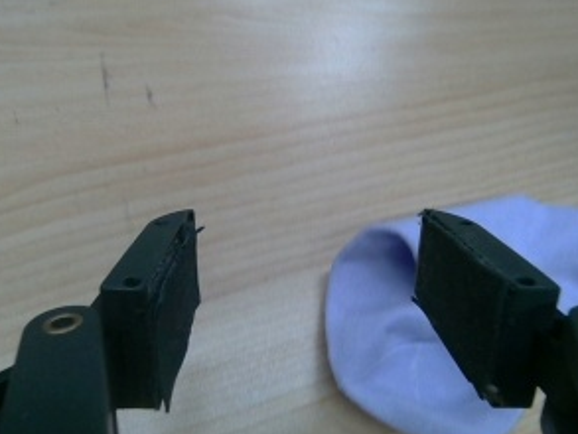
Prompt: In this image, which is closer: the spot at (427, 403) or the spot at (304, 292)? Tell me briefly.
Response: It's the spot at (427, 403).

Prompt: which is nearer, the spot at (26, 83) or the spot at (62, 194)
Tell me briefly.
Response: The spot at (62, 194), it seems.

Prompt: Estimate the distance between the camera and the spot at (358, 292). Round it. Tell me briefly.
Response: Its depth is about 0.16 metres.

